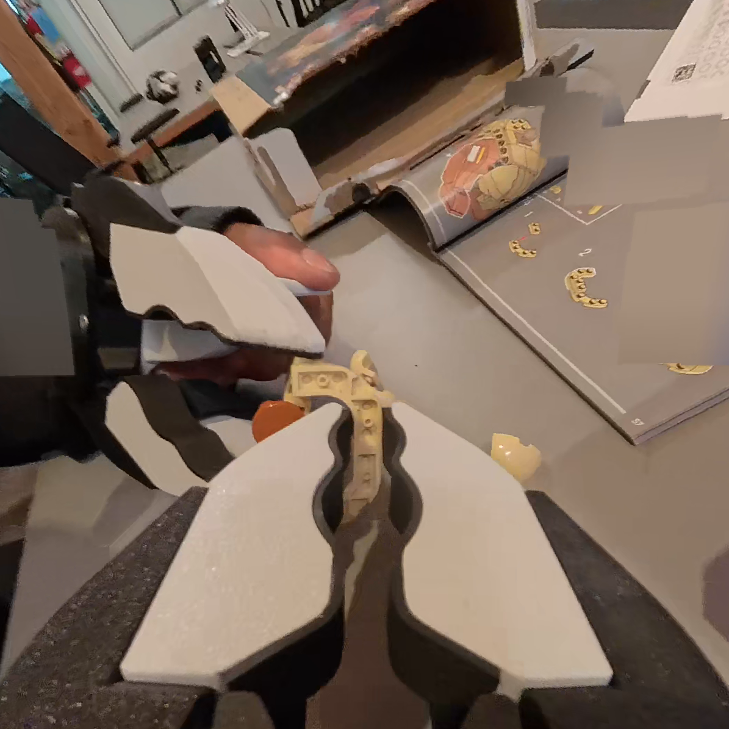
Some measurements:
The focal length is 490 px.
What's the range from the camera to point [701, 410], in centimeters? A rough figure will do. It's about 17 cm away.
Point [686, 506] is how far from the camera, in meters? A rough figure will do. Looks like 0.15 m.
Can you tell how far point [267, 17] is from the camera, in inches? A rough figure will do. 203 in, roughly.
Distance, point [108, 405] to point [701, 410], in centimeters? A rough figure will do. Approximately 22 cm.
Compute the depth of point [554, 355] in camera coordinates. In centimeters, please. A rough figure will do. 22 cm from the camera.
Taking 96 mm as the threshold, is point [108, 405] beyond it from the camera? Yes.
